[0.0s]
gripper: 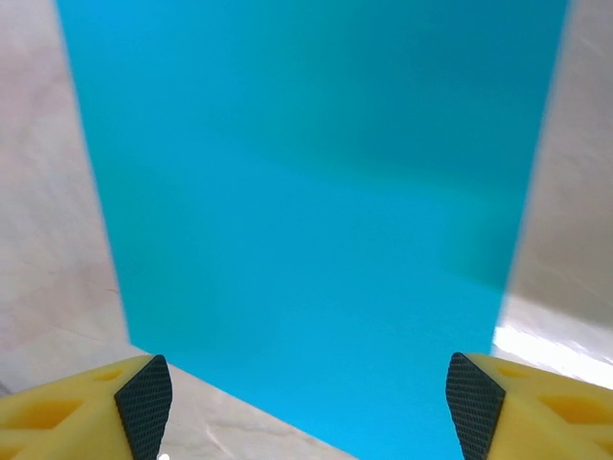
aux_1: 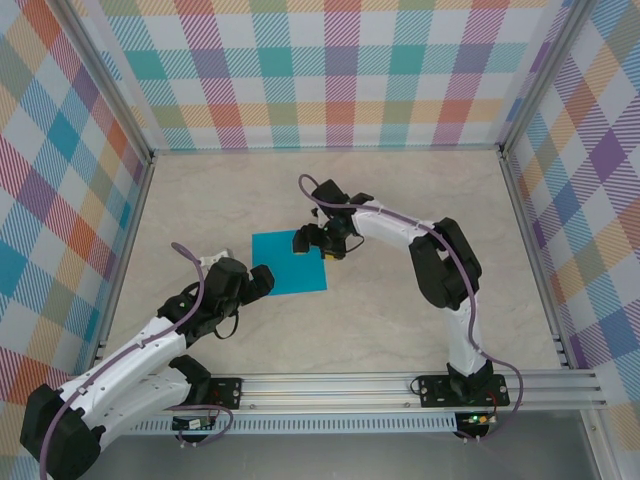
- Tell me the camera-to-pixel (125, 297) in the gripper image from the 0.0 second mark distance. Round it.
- 9 inches.
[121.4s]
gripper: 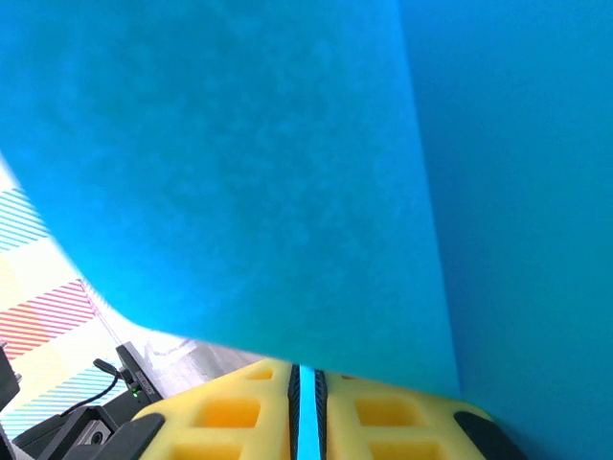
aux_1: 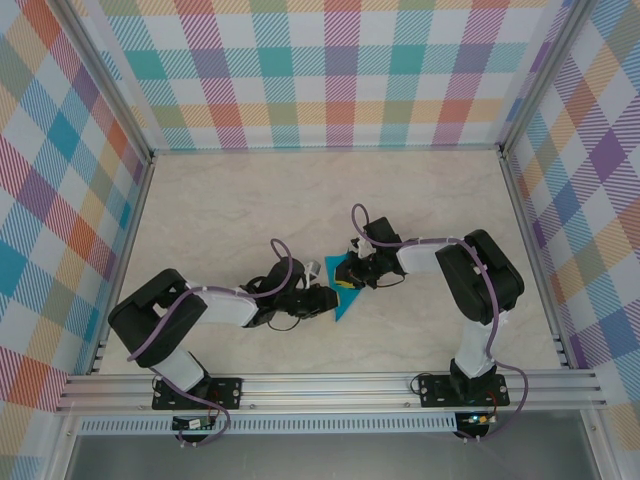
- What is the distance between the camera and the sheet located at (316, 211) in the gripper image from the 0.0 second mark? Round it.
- 5 inches.
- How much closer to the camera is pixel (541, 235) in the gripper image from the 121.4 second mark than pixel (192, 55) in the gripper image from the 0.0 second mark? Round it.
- 4 inches.
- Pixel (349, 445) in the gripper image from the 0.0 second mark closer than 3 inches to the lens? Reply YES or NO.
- NO.
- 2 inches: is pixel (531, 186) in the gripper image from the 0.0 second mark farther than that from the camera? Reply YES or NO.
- YES.
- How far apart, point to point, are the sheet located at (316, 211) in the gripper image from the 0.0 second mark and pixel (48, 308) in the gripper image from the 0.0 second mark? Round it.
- 10 inches.
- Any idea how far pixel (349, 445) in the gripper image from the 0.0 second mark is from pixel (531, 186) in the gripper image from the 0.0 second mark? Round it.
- 5 inches.
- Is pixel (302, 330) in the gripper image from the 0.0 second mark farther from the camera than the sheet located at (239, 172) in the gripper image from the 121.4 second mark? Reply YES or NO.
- YES.
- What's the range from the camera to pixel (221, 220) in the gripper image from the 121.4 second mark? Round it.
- 2 inches.
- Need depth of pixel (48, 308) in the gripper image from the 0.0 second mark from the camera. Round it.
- 11 inches.
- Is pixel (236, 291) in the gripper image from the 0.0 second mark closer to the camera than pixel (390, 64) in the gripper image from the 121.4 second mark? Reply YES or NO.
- NO.
